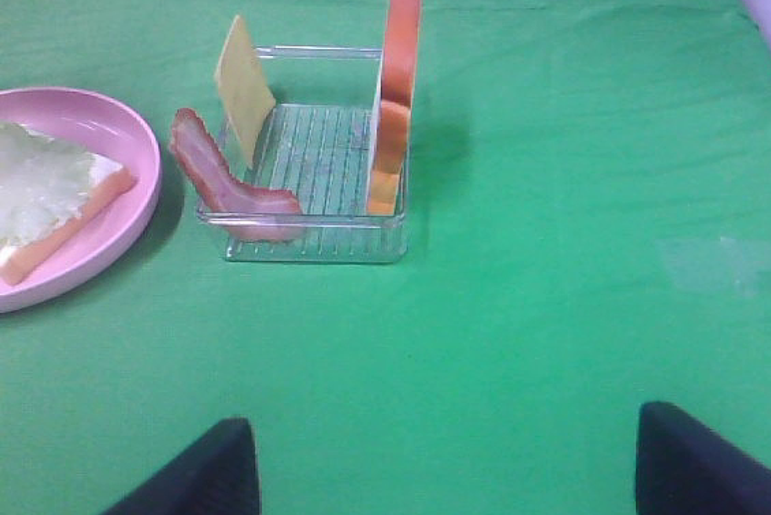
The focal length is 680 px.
The left-right offset of the bacon strip near [195, 150] with respect to the end effector is 5.6 inches to the left.
Ignoring sideways offset, the bacon strip near [195, 150] is ahead of the fingertips along the gripper's pointing direction by 13.0 inches.
